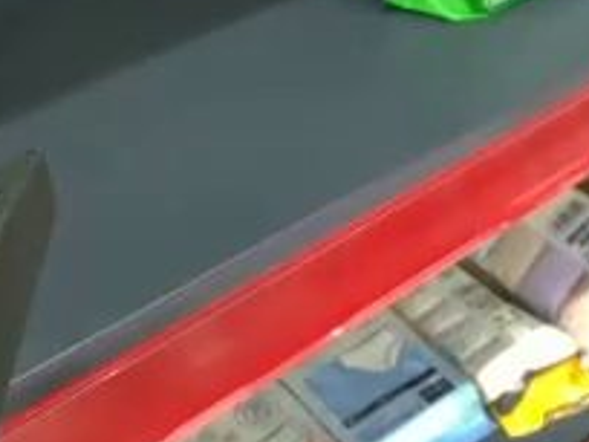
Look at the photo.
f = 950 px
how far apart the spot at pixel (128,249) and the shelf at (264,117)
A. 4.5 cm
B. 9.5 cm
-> B. 9.5 cm
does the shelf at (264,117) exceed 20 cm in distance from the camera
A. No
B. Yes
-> B. Yes
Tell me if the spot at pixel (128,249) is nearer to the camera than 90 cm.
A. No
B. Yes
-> B. Yes
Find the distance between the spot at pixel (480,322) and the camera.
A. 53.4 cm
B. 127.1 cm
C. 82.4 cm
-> C. 82.4 cm
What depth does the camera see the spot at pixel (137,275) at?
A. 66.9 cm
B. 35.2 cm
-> B. 35.2 cm
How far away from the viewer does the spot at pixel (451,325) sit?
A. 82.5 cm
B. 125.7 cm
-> A. 82.5 cm
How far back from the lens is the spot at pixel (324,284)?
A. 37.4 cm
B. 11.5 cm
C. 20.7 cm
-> A. 37.4 cm
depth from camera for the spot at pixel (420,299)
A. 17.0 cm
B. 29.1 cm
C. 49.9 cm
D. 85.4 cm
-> D. 85.4 cm
